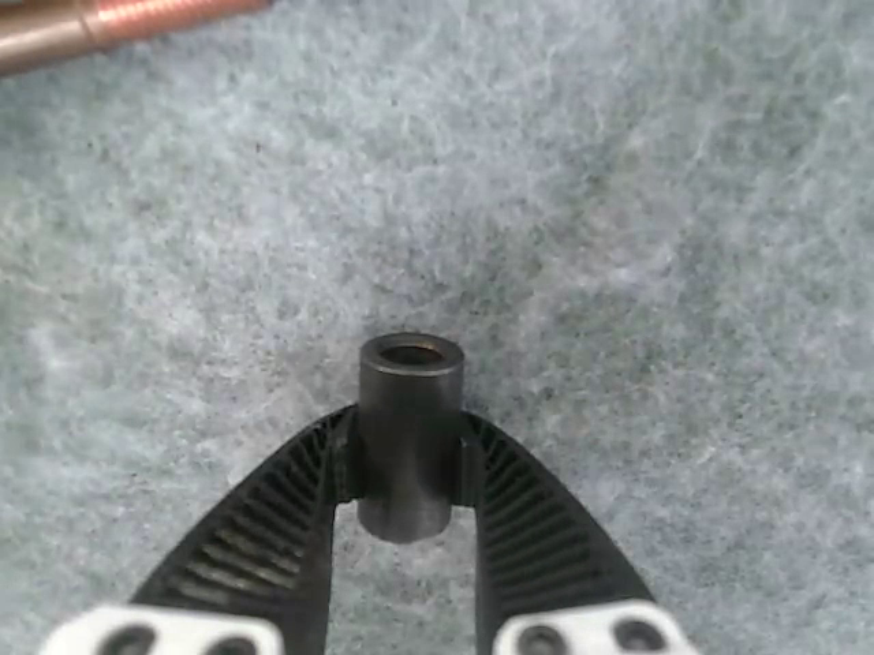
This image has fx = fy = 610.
1. What width must the gripper clear to close on the dark sleeve near 407,410, in centimeters? Digits only.
1.8
2. What would a ruler say the dark sleeve near 407,410 is, lengthwise, in centimeters? Digits only.
4.0
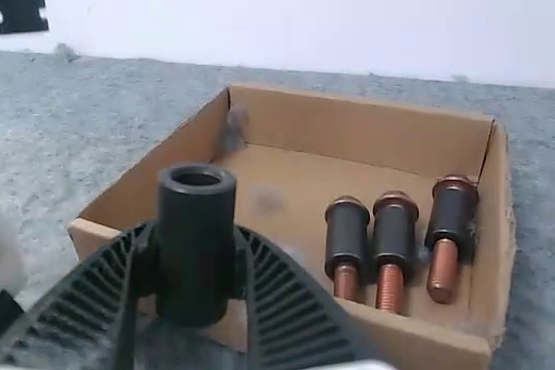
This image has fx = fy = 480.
3. What width must the gripper clear to close on the sleeve near 195,239, in centimeters? Digits only.
1.8
4. What would a ruler say the sleeve near 195,239 is, lengthwise, in centimeters? Digits only.
3.9
